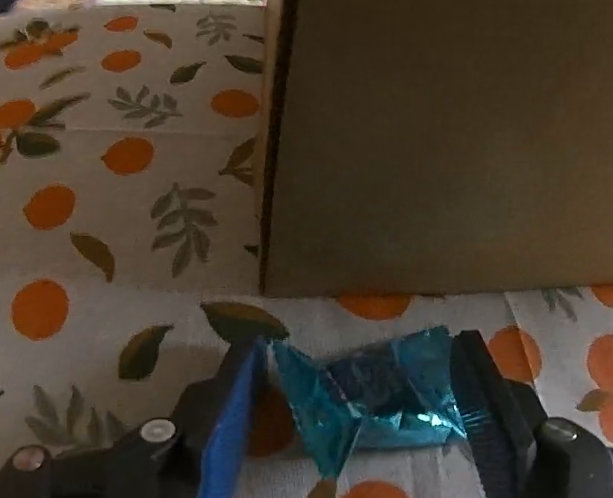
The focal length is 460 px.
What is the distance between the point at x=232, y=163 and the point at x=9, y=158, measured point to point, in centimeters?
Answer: 9.7cm.
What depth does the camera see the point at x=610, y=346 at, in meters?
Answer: 0.144m.
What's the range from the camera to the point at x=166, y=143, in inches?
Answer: 6.9in.
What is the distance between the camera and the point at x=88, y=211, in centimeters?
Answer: 15.1cm.
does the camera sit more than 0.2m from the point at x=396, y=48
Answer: No.
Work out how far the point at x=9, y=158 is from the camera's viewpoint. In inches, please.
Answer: 6.3in.
